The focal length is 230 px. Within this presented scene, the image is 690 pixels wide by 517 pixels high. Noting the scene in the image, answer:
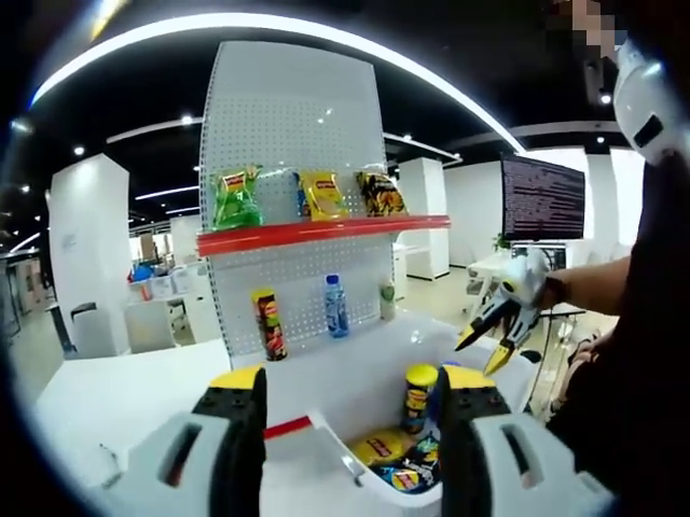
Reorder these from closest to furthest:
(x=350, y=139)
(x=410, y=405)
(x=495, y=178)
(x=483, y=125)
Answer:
(x=410, y=405), (x=350, y=139), (x=483, y=125), (x=495, y=178)

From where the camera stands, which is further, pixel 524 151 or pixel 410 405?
pixel 524 151

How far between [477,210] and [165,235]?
24.908 ft

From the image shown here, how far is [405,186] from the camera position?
451.0 cm

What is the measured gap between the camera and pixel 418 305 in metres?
3.28

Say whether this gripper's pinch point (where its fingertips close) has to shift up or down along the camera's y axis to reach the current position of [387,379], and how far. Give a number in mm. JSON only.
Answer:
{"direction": "down", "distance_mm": 227}

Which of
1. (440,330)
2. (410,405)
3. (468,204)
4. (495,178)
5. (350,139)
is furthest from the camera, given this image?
(468,204)

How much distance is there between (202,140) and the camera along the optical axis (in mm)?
515

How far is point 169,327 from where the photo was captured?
1.21 metres

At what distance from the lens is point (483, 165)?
13.309ft

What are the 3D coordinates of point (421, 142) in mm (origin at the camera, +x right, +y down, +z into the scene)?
(1269, -2190, 3653)

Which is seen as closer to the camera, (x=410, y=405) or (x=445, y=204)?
(x=410, y=405)

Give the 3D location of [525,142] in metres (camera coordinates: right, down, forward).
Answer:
(3.292, -2.252, 2.915)

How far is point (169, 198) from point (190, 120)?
3.54 m

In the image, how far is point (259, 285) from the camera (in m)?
0.67

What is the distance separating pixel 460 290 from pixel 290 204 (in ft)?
12.02

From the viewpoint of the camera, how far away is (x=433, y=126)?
316.9 centimetres

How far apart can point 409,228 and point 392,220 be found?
61 millimetres

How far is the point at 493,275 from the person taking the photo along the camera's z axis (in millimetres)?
2050

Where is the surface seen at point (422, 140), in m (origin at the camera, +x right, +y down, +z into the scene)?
(1.320, -2.284, 3.720)

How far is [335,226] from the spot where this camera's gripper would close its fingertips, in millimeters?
359

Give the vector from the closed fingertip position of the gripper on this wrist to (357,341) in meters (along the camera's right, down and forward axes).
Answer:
(0.019, 0.210, 0.573)

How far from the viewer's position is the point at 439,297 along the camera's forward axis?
345.1cm

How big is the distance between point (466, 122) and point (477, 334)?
3903mm

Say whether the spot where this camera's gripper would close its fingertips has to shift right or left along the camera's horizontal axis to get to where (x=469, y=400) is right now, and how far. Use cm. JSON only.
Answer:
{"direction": "right", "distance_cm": 4.7}

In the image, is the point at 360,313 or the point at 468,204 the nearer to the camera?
the point at 360,313

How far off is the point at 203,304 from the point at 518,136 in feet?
16.87
